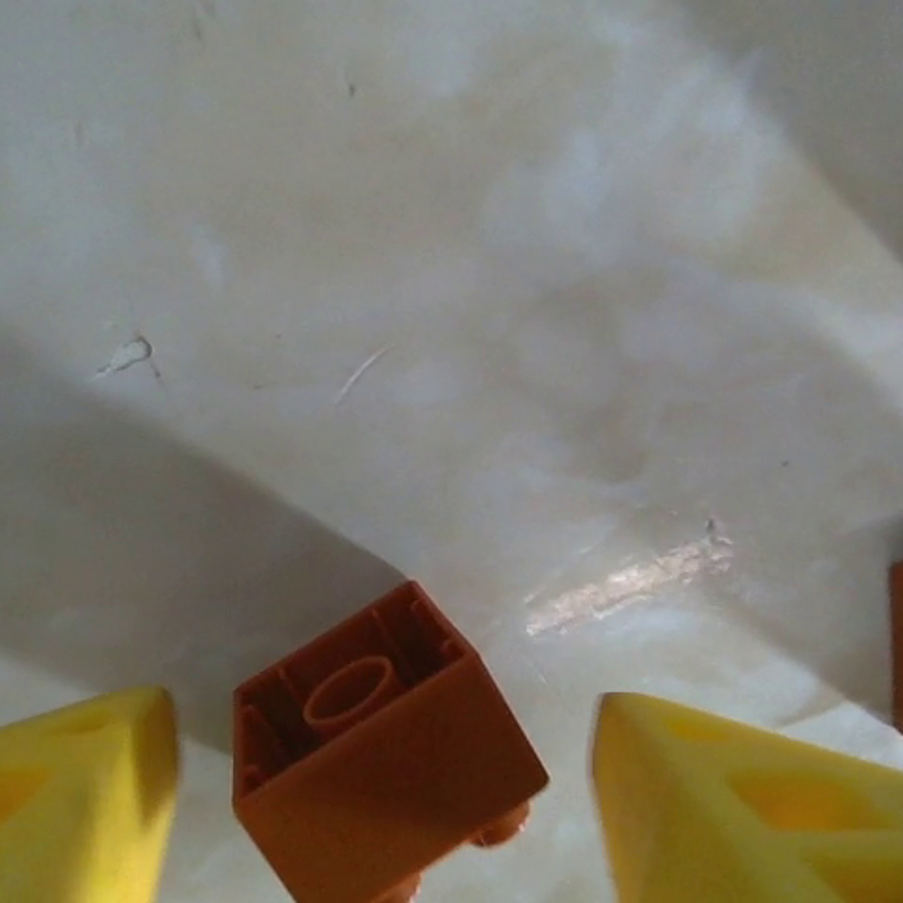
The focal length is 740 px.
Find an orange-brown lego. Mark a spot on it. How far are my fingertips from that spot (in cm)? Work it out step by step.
Where the fingertips would meet: at (385, 727), depth ≈ 9.4 cm
Orange-brown lego: at (384, 757), depth ≈ 8.1 cm
Ahead = object depth − fingertip depth = 8.1 − 9.4 = -1.3 cm
Right of the fingertips ≈ 0.0 cm
Down from the fingertips ≈ -0.1 cm
Straight-line distance = √(ahead² + right² + down²) = √((-1.3)² + 0.0² + (-0.1)²) = 1.3 cm
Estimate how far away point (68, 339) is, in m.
0.100
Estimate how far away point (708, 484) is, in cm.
11.9
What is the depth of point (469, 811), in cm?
8.3
